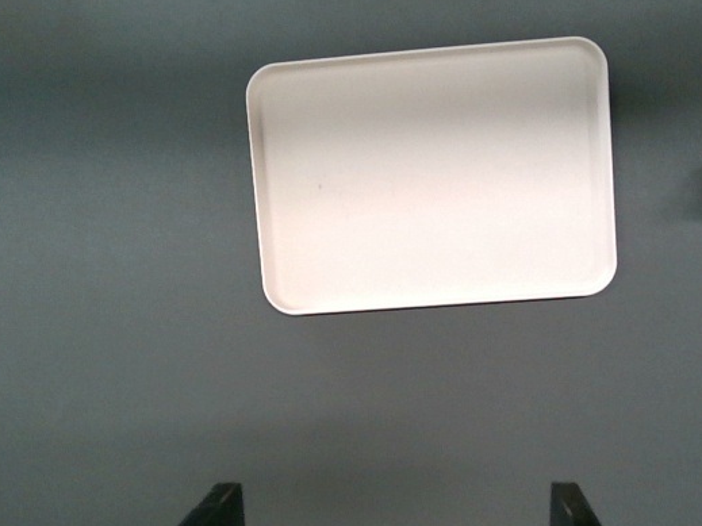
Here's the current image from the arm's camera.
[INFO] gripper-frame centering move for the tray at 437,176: right 2.2 cm, up 14.6 cm
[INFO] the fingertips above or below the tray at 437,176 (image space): below
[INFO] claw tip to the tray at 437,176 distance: 44.6 cm
